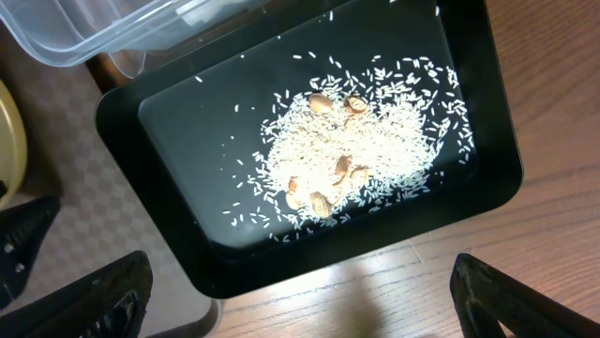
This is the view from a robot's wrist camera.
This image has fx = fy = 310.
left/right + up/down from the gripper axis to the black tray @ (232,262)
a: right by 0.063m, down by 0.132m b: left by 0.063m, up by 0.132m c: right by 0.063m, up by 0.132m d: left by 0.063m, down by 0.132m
d

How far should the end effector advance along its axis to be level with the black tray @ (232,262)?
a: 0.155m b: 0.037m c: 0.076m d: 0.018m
a

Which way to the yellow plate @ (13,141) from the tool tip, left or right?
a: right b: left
b

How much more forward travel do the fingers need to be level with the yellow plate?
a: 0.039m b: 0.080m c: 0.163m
c

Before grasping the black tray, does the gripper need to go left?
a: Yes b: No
a

